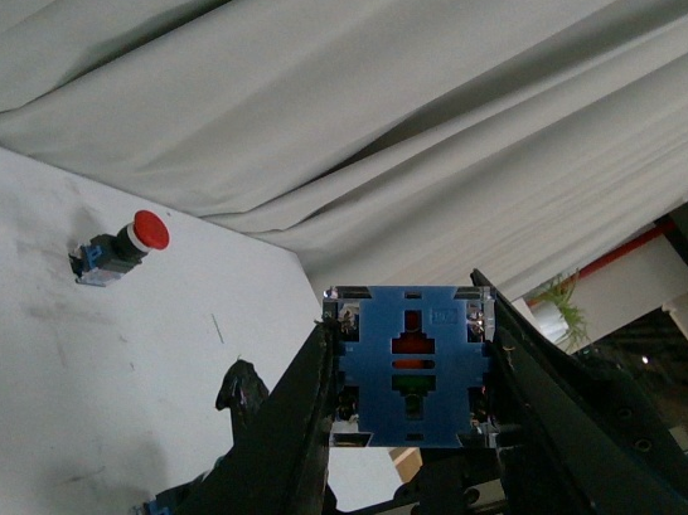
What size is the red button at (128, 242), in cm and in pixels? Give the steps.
Real size ≈ 8.4 cm
Opposite edges: (76, 277), (163, 221)
Apparent size = √((163 - 76)² + (277 - 221)²) = 103 px
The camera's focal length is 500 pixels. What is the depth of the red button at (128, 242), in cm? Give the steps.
Depth = focal length × real size / apparent size = 500 × 8.4 / 103 = 40.8 cm
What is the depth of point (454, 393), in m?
0.09
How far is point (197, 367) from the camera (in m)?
0.51
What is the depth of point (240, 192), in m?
0.64
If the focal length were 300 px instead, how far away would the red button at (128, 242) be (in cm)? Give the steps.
Depth = focal length × real size / apparent size = 300 × 8.4 / 103 = 24.5 cm
